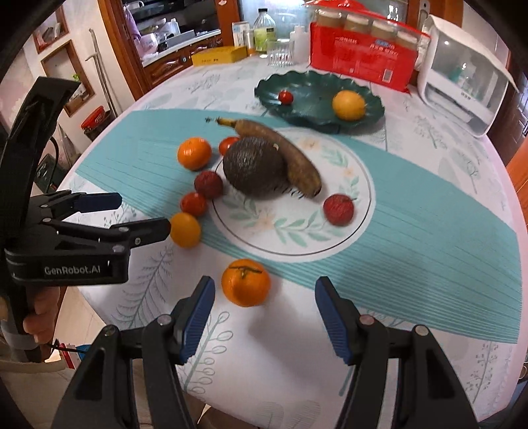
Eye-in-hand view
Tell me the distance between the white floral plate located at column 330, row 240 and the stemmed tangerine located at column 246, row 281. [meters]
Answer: 0.096 meters
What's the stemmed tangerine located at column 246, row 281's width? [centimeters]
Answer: 3.9 centimeters
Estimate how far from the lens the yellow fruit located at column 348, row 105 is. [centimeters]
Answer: 24.5 centimeters
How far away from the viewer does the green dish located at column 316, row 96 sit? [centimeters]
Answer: 32.0 centimeters
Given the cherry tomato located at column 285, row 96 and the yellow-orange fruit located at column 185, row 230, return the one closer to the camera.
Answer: the yellow-orange fruit
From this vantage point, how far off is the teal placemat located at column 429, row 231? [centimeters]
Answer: 18.6 centimeters
